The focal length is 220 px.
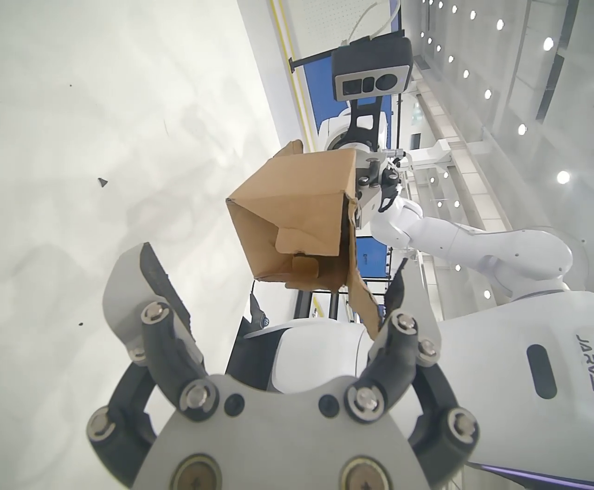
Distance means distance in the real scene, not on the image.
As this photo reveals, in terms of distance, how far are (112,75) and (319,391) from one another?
29.4cm

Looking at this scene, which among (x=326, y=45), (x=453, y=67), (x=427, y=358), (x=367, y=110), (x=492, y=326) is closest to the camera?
(x=427, y=358)

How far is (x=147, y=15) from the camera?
22.0cm

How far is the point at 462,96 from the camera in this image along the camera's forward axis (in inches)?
199.87

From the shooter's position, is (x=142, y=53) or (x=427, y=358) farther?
(x=142, y=53)

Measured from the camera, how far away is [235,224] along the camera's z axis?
0.548 ft

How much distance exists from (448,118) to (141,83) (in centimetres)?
758.8

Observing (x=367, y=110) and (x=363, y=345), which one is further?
(x=363, y=345)

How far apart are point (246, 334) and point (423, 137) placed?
23.010 feet

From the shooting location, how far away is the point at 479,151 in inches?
192.43

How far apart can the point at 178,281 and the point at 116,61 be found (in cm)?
23.4

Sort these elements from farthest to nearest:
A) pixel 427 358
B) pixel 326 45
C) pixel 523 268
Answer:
pixel 326 45 → pixel 523 268 → pixel 427 358

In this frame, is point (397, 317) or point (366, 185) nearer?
point (397, 317)

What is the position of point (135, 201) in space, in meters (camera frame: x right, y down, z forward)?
(-0.148, -0.048, 0.218)

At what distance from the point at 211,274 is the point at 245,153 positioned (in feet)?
0.803

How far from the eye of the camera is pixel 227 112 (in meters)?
0.369

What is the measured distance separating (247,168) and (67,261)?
333 mm

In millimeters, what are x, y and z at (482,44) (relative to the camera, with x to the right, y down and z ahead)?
(4262, -4388, 4168)

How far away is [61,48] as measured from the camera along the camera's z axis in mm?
150

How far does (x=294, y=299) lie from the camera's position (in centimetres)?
253.3

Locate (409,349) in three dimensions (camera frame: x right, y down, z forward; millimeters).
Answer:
(40, 32, 69)

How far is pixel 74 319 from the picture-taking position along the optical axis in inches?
6.46

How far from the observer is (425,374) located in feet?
0.226
